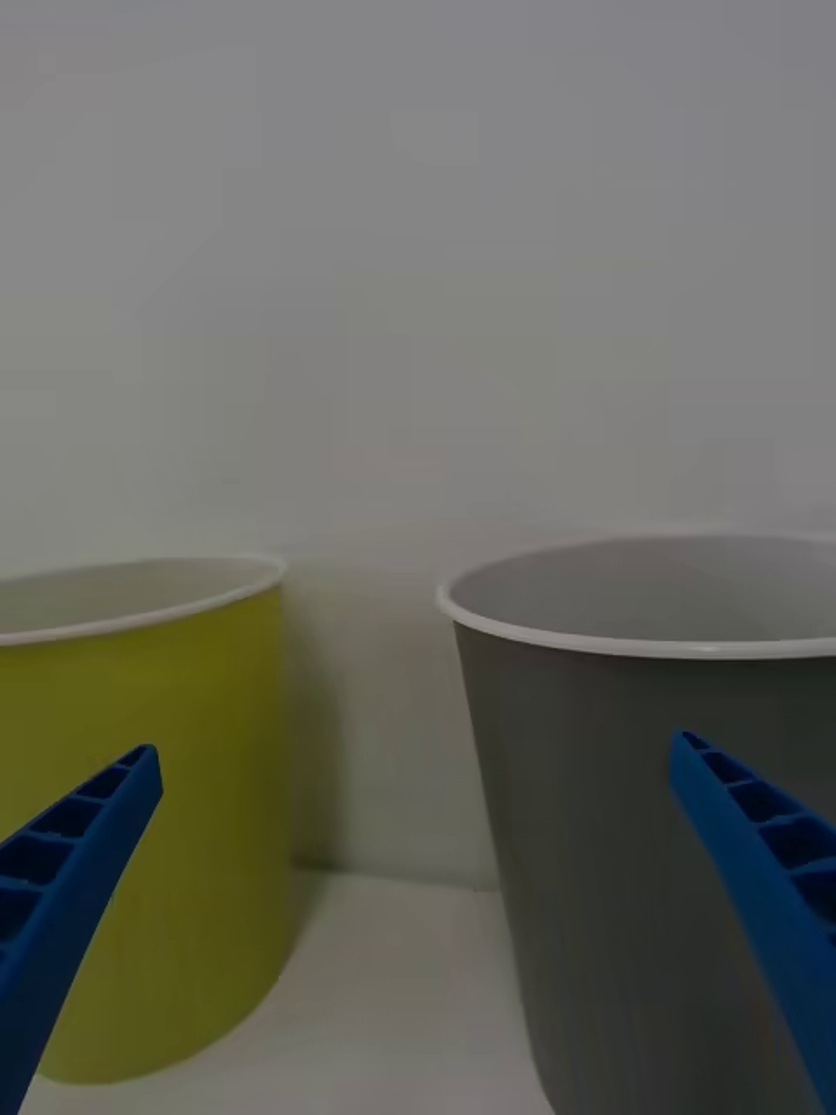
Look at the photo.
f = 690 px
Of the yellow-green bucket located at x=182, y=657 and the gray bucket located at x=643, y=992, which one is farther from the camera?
It would be the yellow-green bucket.
